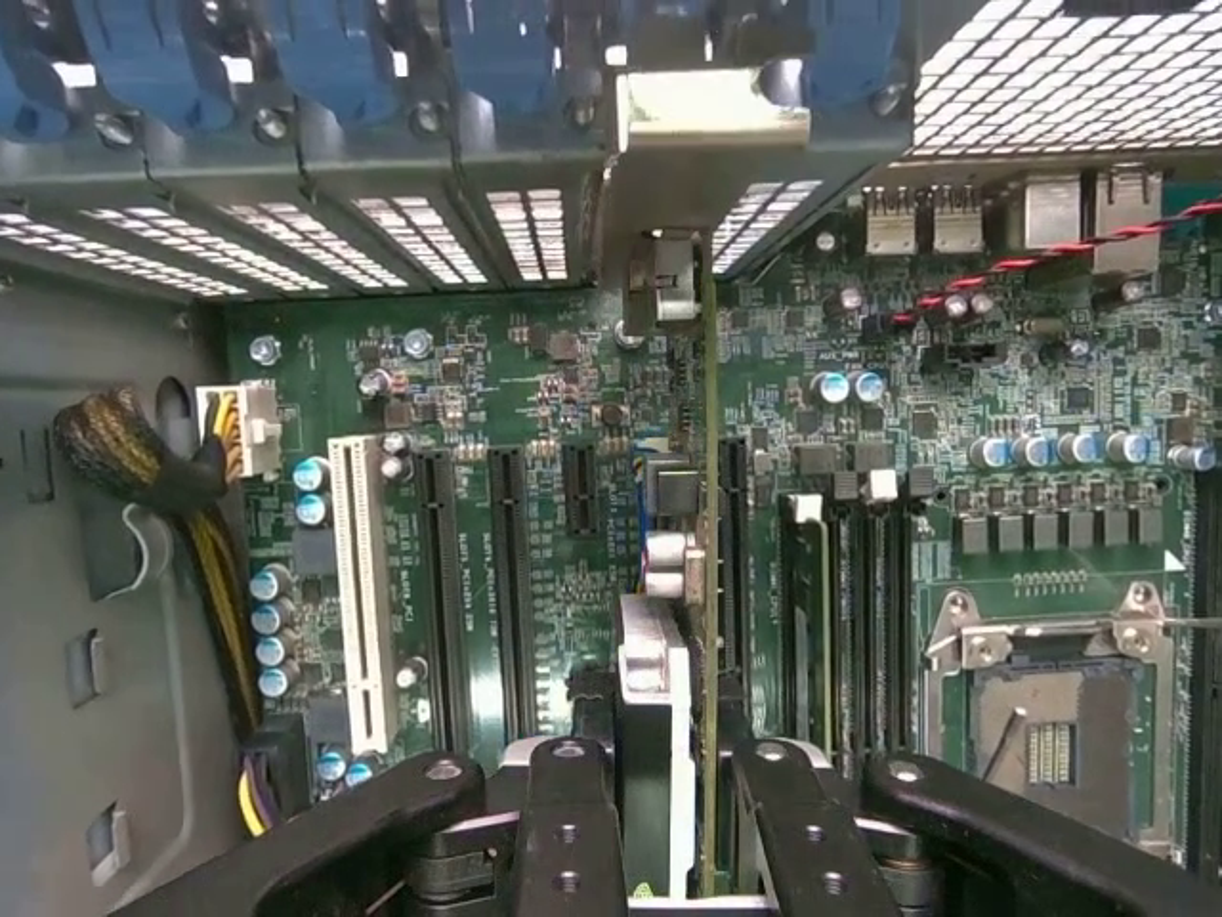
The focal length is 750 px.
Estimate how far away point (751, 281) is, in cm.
20.9
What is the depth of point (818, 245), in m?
0.202
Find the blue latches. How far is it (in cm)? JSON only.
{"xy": [191, 58], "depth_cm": 8.6}
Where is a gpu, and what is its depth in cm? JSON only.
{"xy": [653, 736], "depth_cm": 12.2}
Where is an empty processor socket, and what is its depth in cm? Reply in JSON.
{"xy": [1041, 698], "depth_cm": 21.9}
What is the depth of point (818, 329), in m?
0.211
